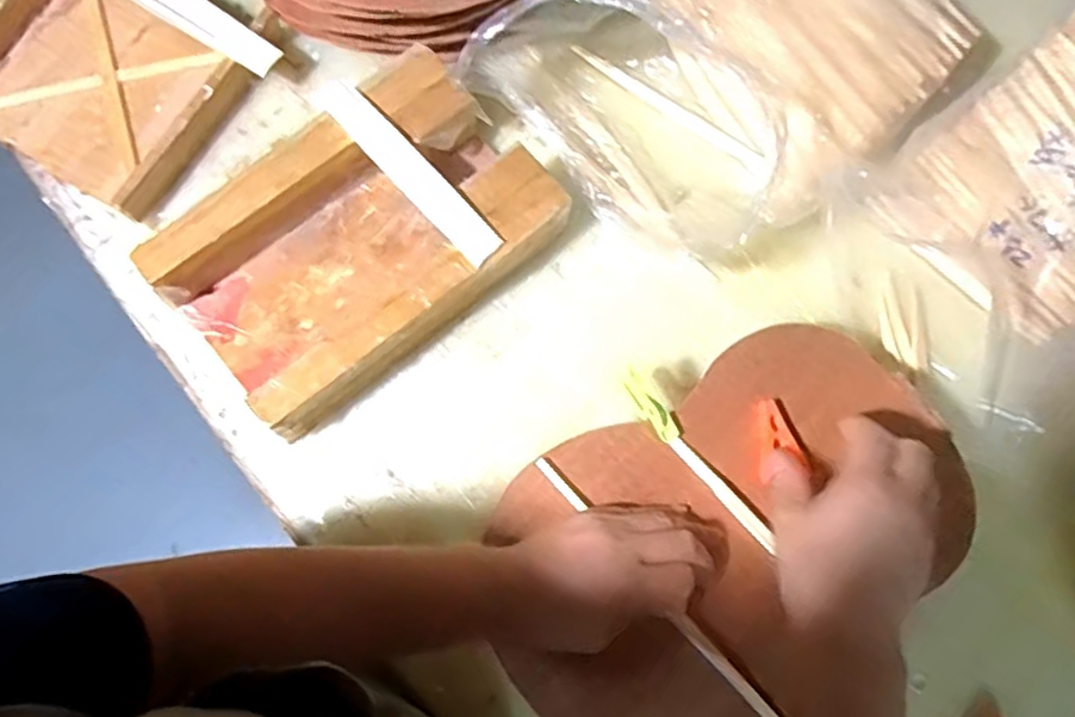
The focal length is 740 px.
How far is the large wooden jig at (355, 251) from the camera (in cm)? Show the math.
Edges: (229, 371), (525, 148)
Physical size: about 27.6 cm
Apparent size = sqrt((525 - 229)^2 + (371 - 148)^2) = 371 px
Depth = focal length * physical size / apparent size = 740 * 27.6 / 371 = 55.1 cm
